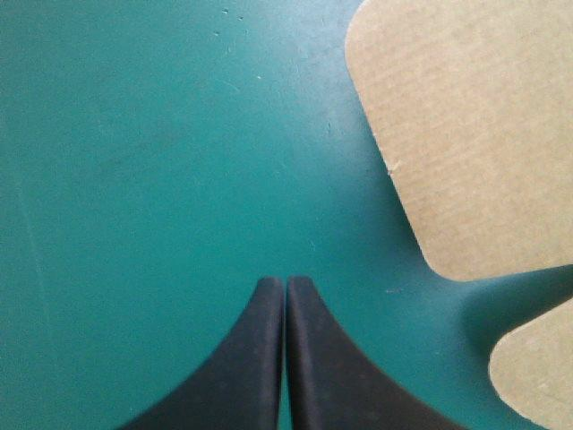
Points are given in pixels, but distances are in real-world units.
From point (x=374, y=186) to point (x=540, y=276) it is 9.4 cm.
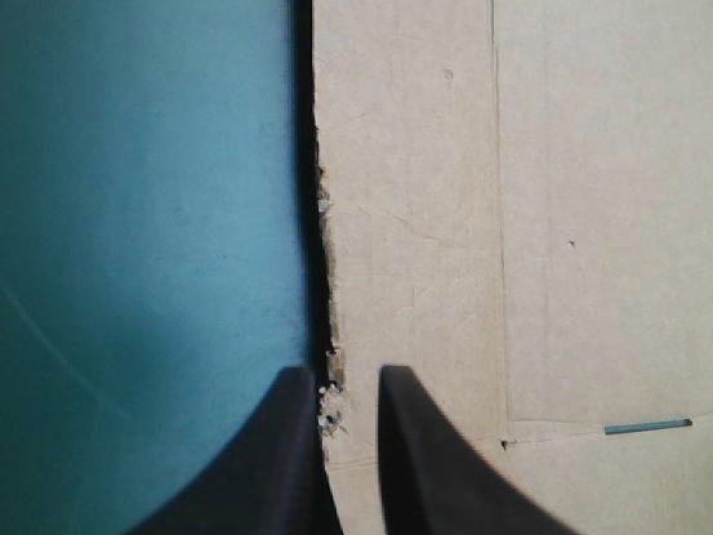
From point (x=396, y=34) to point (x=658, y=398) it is 22.8 cm.
